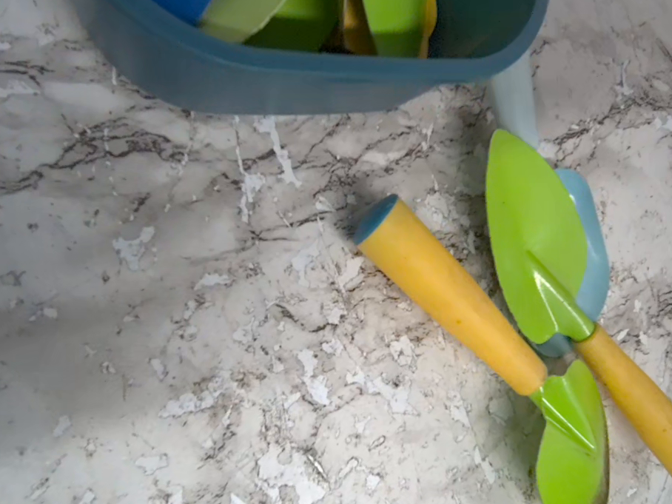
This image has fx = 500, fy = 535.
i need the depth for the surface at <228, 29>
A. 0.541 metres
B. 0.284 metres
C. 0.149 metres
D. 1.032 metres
C. 0.149 metres
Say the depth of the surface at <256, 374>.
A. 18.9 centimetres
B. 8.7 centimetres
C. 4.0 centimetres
A. 18.9 centimetres
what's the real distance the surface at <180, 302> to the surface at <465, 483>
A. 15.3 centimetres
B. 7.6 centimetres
A. 15.3 centimetres
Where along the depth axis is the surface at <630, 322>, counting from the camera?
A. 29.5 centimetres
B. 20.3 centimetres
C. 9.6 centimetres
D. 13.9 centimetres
A. 29.5 centimetres
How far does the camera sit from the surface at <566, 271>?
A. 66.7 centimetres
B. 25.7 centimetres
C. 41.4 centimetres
B. 25.7 centimetres
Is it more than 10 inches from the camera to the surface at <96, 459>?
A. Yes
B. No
B. No
